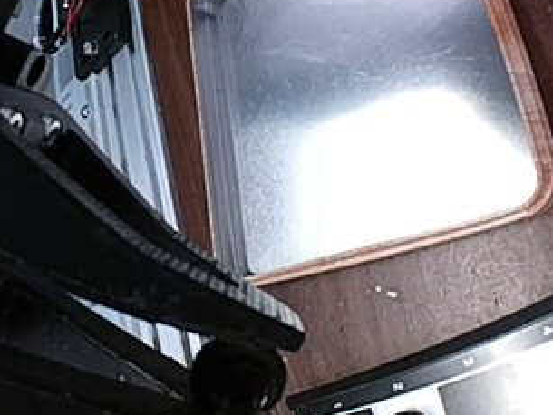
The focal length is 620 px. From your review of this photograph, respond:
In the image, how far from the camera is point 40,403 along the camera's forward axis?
9.2 cm

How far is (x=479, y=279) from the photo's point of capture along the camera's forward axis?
0.718 feet

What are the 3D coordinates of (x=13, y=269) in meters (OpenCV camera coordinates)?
(-0.039, 0.010, 0.086)

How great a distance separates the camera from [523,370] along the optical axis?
189mm

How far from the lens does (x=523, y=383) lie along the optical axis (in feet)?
0.617

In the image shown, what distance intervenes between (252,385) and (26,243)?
4.5 centimetres

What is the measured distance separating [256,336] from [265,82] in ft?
0.707

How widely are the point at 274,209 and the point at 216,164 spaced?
41mm

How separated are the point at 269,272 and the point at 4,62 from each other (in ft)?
0.603

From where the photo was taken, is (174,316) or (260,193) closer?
(174,316)

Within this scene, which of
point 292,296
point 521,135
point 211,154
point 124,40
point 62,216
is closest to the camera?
point 62,216

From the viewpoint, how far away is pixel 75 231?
88 millimetres

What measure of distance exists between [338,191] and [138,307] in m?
0.180

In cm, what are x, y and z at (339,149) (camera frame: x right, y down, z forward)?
(2.7, -2.5, 26.6)

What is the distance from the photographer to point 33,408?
3.60 inches

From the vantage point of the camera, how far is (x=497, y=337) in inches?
7.73

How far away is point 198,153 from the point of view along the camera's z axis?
342mm

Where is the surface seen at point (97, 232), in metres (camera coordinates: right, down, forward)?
(-0.026, 0.004, 0.089)

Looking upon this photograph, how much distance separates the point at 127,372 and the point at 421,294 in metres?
0.146

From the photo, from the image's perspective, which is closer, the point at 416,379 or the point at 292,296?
the point at 416,379

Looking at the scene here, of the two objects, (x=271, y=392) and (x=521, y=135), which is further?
(x=521, y=135)

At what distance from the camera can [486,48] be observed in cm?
21.5

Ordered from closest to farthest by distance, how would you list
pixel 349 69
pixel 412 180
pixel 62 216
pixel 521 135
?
pixel 62 216, pixel 521 135, pixel 412 180, pixel 349 69
